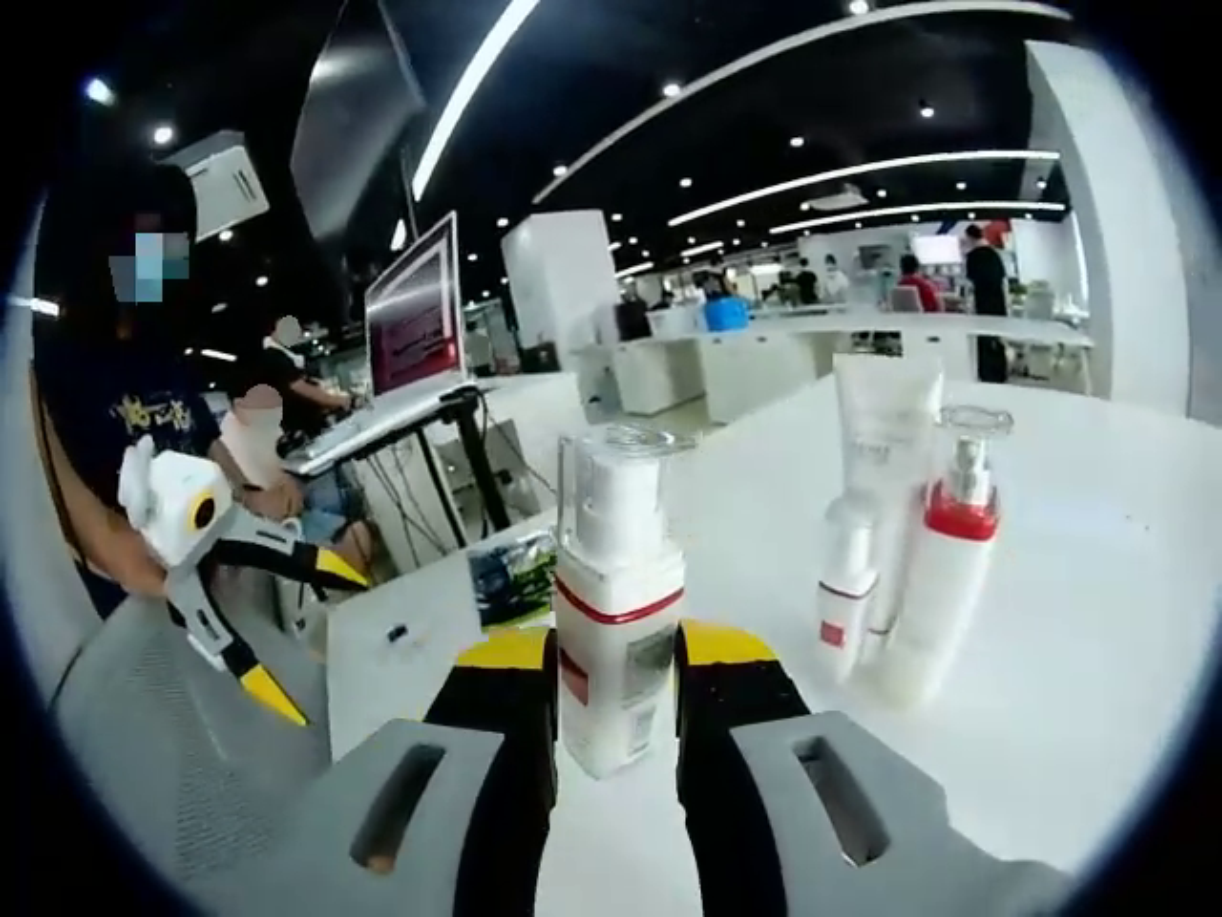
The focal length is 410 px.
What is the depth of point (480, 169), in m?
2.979
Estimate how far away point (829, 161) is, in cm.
332.7
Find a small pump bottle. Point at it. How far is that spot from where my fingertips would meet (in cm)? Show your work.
Where the fingertips would meet: pixel (648, 616), depth ≈ 12.8 cm
Small pump bottle: pixel (617, 602), depth ≈ 8.9 cm
Forward = object depth - fingertip depth = 8.9 - 12.8 = -3.9 cm
Right of the fingertips ≈ -1.1 cm
Down from the fingertips ≈ -2.0 cm
Distance = √(forward² + right² + down²) = √((-3.9)² + (-1.1)² + (-2.0)²) = 4.5 cm
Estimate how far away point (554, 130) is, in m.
2.621
